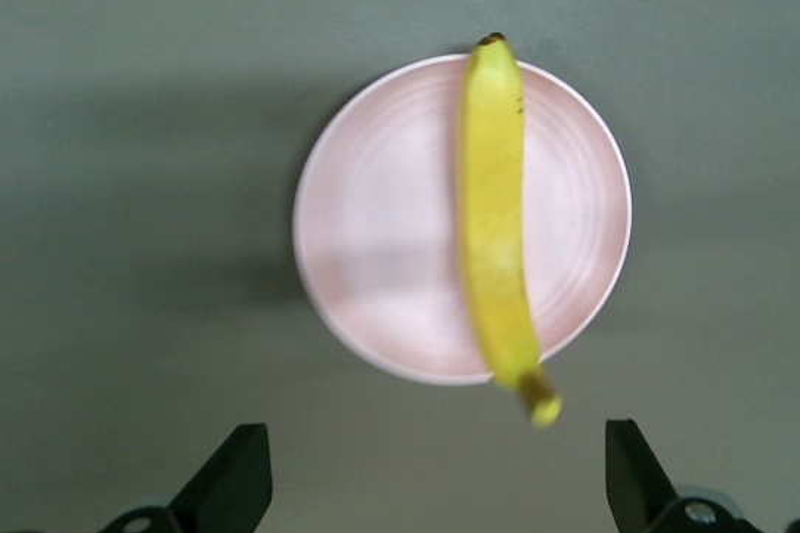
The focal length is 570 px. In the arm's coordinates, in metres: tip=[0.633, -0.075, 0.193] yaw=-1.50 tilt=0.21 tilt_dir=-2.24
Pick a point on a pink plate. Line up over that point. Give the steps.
Pink plate: at (375, 217)
Going straight down, the gripper lands at: (406, 246)
Offset right in the image: about -0.018 m
Offset up in the image: about 0.018 m
Image right, in the arm's axes = (cos(yaw), sin(yaw)) = (cos(-1.50), sin(-1.50)) = (0.071, -0.997)
Image up, in the arm's axes = (-sin(yaw), cos(yaw)) = (0.997, 0.071)
Move = offset right * image right + offset up * image up = -0.018 * (0.071, -0.997) + 0.018 * (0.997, 0.071) = (0.017, 0.019) m
New position = tip + move = (0.633, -0.075) + (0.017, 0.019) = (0.650, -0.056) m
Distance to move = sqrt(0.017^2 + 0.019^2) = 0.025 m
Lined up before moving (within 0.02 m)? 0.025 >= 0.02, so no
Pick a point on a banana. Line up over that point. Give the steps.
Banana: at (490, 166)
Going straight down, the gripper lands at: (406, 246)
Offset right in the image: about 0.050 m
Offset up in the image: about 0.049 m
Image right, in the arm's axes = (cos(yaw), sin(yaw)) = (cos(-1.50), sin(-1.50)) = (0.071, -0.997)
Image up, in the arm's axes = (-sin(yaw), cos(yaw)) = (0.997, 0.071)
Move = offset right * image right + offset up * image up = 0.050 * (0.071, -0.997) + 0.049 * (0.997, 0.071) = (0.052, -0.046) m
New position = tip + move = (0.633, -0.075) + (0.052, -0.046) = (0.685, -0.121) m
Distance to move = sqrt(0.052^2 + (-0.046)^2) = 0.069 m
Lined up before moving (within 0.02 m)? 0.069 >= 0.02, so no
